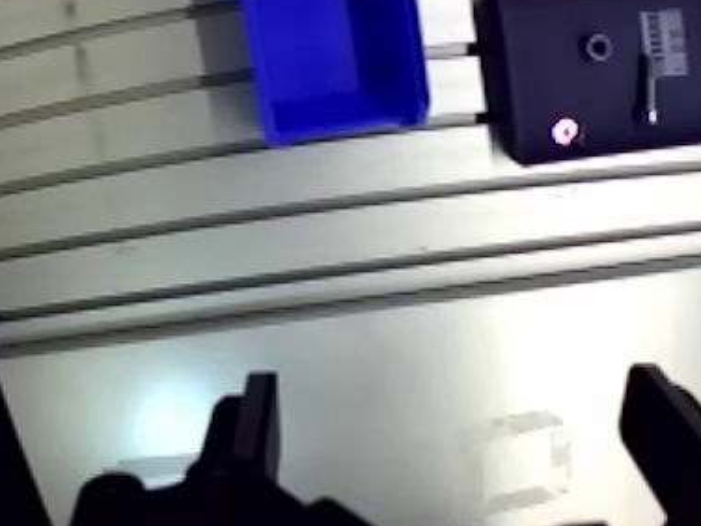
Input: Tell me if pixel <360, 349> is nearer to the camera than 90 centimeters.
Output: Yes.
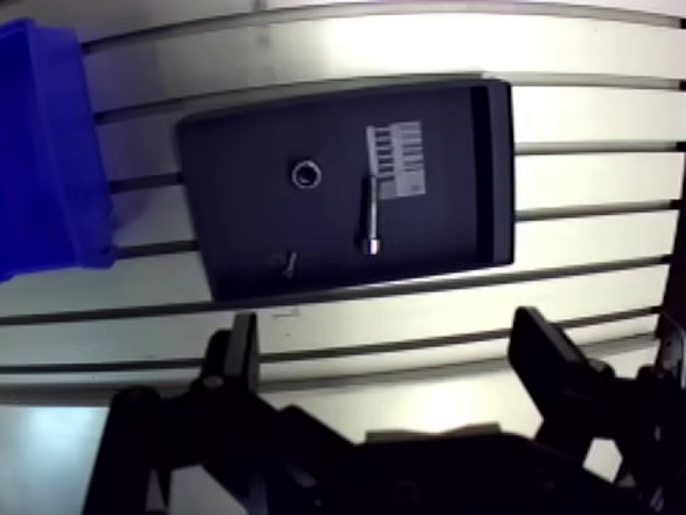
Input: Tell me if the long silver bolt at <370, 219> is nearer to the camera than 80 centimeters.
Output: Yes.
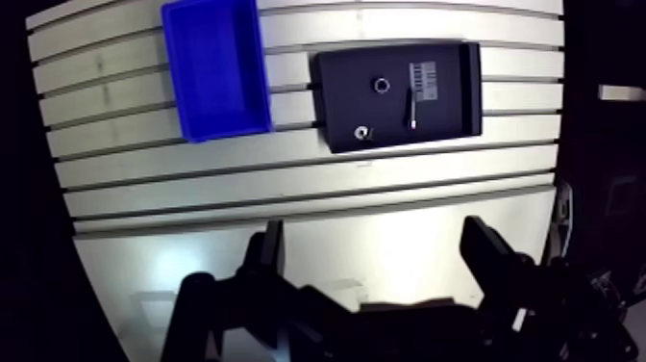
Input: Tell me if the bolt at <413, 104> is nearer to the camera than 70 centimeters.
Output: Yes.
